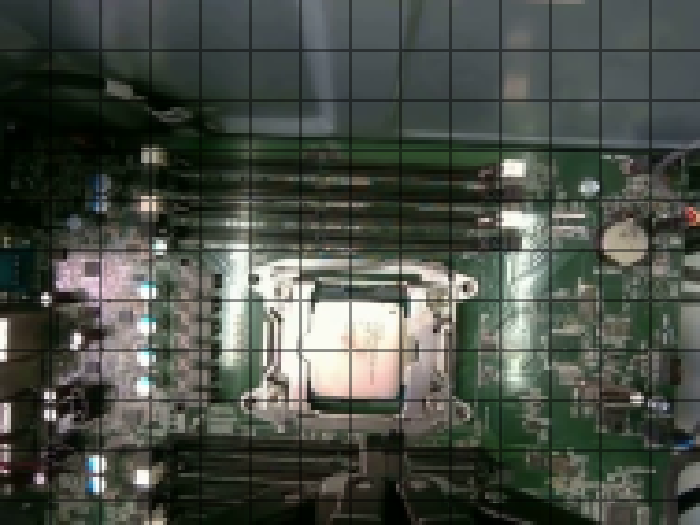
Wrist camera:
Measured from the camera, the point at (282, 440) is 0.19 m away.
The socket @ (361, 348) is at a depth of 0.19 m.
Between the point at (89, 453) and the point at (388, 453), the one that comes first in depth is the point at (388, 453).
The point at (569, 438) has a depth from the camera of 0.19 m.
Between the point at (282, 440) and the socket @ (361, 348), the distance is 0.06 m.
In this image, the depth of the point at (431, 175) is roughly 0.19 m.
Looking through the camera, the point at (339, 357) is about 0.19 m away.
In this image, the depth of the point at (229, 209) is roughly 0.19 m.
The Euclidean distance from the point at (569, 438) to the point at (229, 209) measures 0.18 m.
